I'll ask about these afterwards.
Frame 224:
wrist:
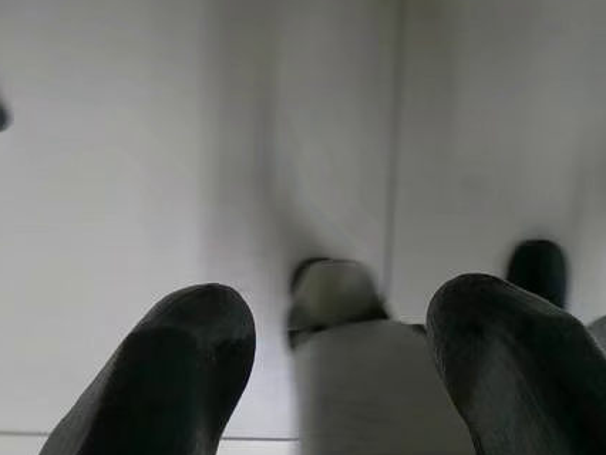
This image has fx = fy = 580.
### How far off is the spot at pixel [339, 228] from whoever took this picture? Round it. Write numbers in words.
Twenty-four inches

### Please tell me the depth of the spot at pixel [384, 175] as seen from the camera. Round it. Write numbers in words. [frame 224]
Twenty-four inches

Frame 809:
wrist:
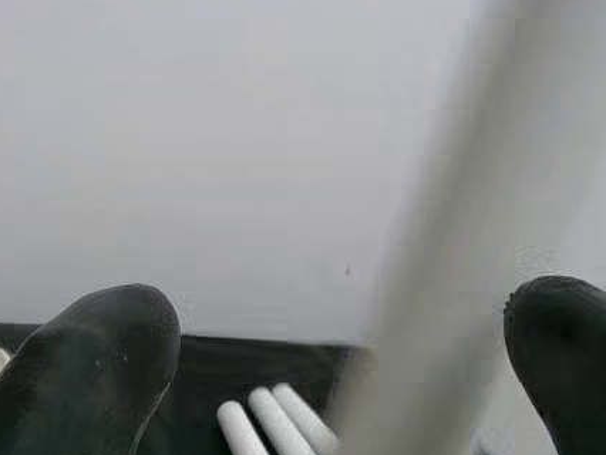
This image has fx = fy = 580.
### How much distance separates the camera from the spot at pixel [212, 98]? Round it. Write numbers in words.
Twenty-three inches

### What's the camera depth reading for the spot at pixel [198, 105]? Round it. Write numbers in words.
Twenty-three inches

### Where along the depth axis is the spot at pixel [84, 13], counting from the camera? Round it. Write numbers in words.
Twenty inches

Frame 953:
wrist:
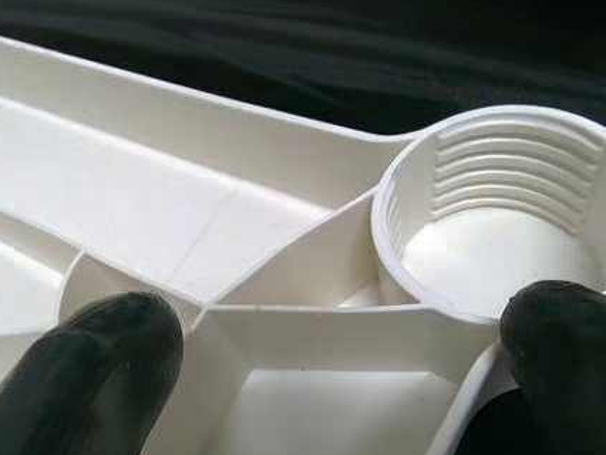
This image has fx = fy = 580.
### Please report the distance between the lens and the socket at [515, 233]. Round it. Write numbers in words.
Five inches

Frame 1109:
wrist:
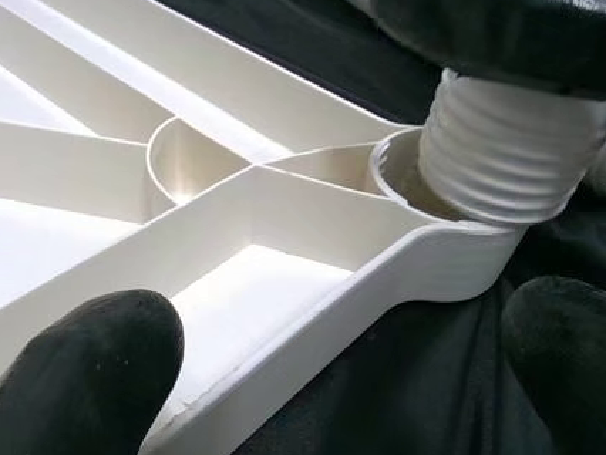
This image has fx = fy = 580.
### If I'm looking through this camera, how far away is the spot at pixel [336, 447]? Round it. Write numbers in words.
Six inches

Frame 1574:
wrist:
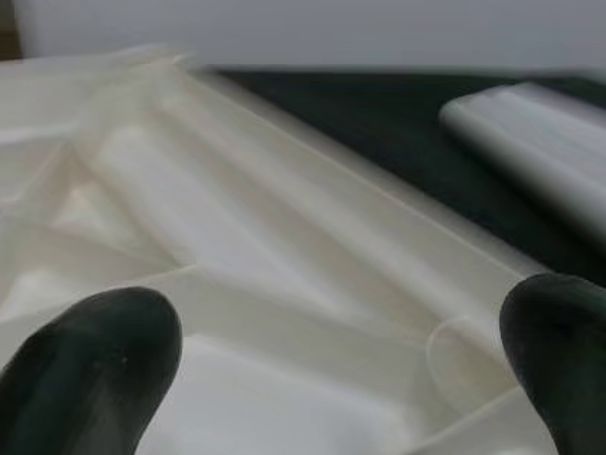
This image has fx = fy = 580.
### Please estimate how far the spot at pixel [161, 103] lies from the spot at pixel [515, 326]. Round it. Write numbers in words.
Fifteen inches

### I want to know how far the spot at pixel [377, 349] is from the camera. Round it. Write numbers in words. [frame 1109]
Seven inches

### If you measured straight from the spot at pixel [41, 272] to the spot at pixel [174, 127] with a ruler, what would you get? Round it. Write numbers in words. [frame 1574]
Seven inches

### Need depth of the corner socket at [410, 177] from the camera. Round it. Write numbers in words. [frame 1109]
Eight inches

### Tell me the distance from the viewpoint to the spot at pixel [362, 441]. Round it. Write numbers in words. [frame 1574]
Eight inches

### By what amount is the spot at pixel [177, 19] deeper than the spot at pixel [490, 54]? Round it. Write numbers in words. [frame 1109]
Five inches

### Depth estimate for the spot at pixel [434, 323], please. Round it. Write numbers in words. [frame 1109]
Seven inches

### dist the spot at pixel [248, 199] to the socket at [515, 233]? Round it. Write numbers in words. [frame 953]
Three inches

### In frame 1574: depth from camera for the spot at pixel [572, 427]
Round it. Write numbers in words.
Three inches

